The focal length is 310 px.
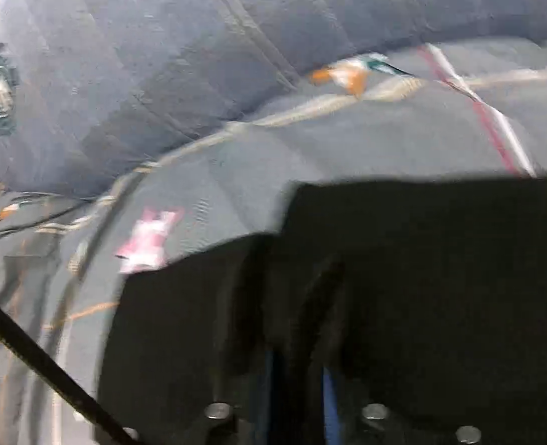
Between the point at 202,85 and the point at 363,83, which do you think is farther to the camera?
the point at 202,85

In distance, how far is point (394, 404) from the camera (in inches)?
3.58

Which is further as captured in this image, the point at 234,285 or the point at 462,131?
the point at 462,131

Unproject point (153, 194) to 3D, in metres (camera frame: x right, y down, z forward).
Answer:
(-0.140, -0.035, 0.341)

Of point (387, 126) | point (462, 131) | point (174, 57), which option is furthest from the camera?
point (174, 57)

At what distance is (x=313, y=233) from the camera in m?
0.143

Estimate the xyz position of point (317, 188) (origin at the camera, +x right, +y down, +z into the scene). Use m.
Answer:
(0.023, -0.018, 0.161)

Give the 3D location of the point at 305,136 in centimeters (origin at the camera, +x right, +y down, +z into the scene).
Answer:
(2.6, -7.3, 25.1)

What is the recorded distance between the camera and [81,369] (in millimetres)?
258

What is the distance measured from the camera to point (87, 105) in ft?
1.148

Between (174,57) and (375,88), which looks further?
(174,57)

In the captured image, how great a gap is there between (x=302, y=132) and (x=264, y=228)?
0.317ft

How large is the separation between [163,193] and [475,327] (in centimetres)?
31.5

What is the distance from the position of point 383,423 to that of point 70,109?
1.600ft

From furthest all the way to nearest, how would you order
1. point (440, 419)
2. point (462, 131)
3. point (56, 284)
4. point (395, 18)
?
1. point (56, 284)
2. point (395, 18)
3. point (462, 131)
4. point (440, 419)

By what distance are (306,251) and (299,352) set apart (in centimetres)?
4.6

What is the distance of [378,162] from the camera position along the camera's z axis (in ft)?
0.639

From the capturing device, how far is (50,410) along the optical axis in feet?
0.882

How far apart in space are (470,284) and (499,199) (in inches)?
1.81

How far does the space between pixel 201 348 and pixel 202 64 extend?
29.8cm

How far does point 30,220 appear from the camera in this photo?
43.7 centimetres

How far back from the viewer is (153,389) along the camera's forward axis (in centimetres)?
14.0

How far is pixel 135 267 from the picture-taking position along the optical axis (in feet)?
0.913
